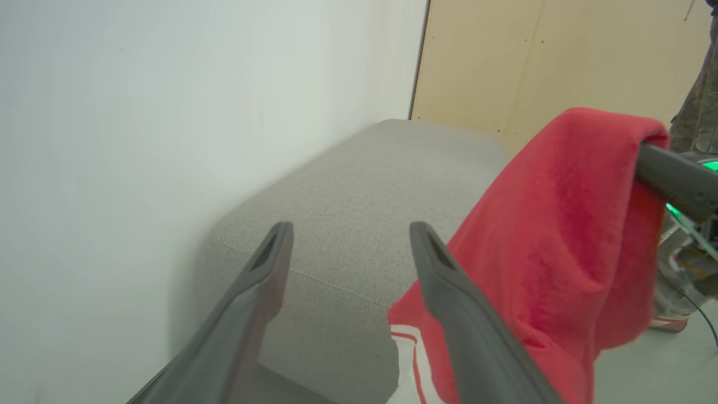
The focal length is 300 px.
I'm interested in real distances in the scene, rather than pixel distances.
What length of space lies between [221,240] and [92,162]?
213 mm

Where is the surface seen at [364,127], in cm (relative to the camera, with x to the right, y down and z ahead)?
(2.3, -31.0, 122.6)

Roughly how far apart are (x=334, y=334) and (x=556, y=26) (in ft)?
5.656

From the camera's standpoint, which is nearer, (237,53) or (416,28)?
(237,53)

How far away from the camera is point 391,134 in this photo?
0.994m

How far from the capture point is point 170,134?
46.6cm

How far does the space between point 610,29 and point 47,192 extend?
1991 millimetres

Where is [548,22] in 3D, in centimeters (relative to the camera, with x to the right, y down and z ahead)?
(92.4, -87.6, 137.6)

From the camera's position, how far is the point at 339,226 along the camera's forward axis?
510 mm

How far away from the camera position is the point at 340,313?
0.428 m

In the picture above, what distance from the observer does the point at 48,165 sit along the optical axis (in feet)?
1.090

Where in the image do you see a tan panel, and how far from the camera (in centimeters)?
(544,52), 144.0 centimeters

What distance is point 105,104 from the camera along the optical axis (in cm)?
36.9

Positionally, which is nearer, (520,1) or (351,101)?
(351,101)

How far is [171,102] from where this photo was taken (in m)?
0.450

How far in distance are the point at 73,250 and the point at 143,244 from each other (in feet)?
0.328

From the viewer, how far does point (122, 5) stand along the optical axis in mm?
348
